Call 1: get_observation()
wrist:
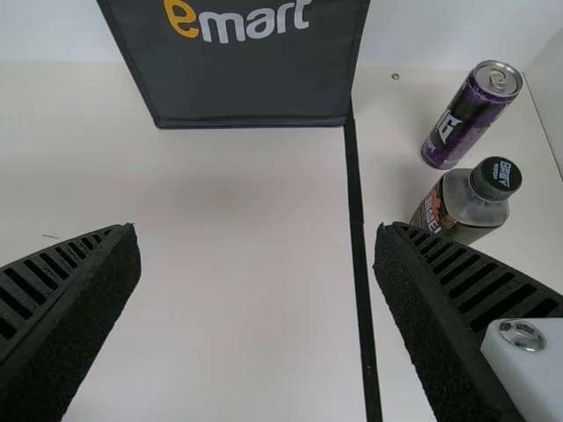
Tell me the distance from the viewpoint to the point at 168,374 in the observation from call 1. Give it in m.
0.386 meters.
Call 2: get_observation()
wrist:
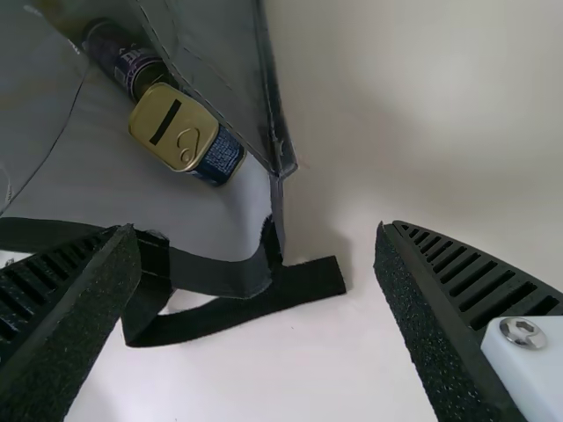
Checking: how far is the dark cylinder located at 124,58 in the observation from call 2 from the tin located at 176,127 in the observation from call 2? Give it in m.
0.123 meters.
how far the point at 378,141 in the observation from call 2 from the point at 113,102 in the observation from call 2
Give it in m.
0.267 meters.
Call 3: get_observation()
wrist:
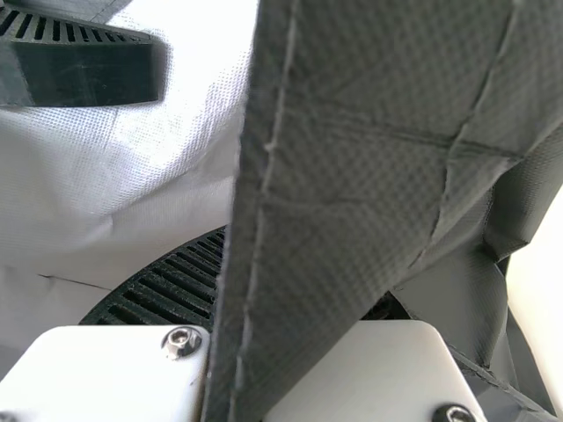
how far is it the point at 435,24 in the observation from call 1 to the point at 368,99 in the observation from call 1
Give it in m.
0.145 meters.
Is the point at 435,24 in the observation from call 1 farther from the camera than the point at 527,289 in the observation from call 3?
Yes.
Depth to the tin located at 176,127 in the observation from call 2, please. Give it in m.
0.282 meters.
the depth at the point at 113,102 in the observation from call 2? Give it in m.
0.347 meters.
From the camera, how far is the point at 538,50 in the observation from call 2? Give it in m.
0.214 meters.
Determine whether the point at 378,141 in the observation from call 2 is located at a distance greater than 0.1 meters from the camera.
Yes.
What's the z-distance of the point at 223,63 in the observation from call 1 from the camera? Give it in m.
0.409 meters.
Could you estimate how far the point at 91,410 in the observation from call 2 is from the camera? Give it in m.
0.296 meters.
